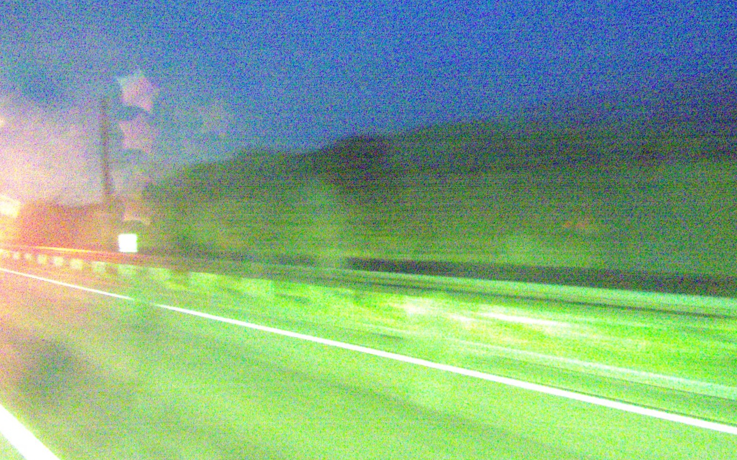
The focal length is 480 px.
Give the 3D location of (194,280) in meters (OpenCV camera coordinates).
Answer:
(-4.46, 1.24, 12.08)

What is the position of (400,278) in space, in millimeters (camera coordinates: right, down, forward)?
(493, 732, 7519)

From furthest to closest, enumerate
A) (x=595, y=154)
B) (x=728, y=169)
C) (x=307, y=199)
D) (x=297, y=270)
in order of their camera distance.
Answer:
(x=307, y=199) → (x=297, y=270) → (x=595, y=154) → (x=728, y=169)

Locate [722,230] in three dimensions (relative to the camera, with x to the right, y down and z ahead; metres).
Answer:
(3.87, 0.00, 5.30)

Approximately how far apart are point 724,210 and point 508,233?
2.47 meters

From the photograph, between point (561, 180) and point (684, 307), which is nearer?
point (684, 307)

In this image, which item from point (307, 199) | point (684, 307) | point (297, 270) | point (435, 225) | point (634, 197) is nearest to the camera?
point (684, 307)

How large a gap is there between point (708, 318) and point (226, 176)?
9.90 m

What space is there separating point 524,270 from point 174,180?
32.8 ft

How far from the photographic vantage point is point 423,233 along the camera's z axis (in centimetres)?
778

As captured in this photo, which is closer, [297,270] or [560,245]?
[560,245]

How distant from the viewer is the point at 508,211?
6864 millimetres

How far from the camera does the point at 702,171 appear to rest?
5.42 m

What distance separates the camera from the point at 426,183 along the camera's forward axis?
300 inches

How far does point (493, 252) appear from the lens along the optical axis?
701 cm

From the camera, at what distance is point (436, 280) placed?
659 cm

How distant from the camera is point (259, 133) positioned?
33.5ft

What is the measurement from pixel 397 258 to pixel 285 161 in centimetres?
336

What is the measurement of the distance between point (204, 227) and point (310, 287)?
4.14 meters

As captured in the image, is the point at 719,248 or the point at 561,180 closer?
the point at 719,248

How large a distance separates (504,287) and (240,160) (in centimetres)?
700

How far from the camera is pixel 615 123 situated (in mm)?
6160

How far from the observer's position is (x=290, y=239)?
383 inches
